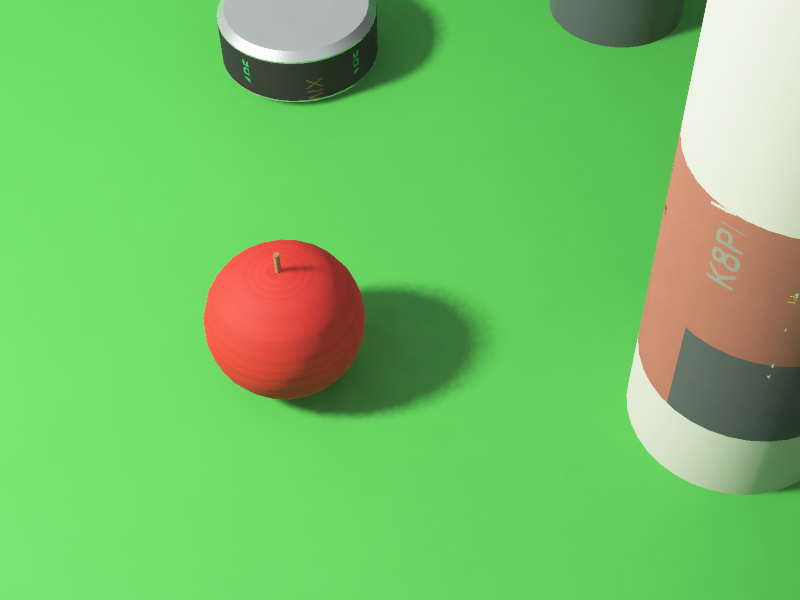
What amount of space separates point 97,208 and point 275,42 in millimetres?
125

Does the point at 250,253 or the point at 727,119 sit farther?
the point at 250,253

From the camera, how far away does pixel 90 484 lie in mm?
541

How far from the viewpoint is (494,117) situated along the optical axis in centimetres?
67.9

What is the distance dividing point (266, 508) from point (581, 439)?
5.35 inches

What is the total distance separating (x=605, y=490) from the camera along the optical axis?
53.5cm

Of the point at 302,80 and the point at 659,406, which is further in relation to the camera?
the point at 302,80

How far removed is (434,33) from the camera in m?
0.723

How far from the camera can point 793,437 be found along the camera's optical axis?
0.502 m

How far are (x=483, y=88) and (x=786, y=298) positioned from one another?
294mm

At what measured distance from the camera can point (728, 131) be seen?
403 mm

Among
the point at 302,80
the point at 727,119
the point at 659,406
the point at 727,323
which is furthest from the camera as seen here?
the point at 302,80

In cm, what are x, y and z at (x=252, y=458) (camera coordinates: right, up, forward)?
(-6.2, -6.7, 54.7)

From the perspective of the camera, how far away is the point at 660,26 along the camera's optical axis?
709mm

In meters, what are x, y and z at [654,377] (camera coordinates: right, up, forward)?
(0.101, -0.031, 0.515)

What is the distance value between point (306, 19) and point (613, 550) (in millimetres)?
323

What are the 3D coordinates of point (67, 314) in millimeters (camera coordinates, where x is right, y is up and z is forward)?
(-154, -7, 599)

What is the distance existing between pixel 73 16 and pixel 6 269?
0.624ft

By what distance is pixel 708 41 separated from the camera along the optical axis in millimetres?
401

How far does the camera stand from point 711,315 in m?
0.460

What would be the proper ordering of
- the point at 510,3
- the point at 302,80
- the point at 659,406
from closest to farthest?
the point at 659,406 → the point at 302,80 → the point at 510,3

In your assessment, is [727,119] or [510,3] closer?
[727,119]

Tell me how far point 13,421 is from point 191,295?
0.099 metres
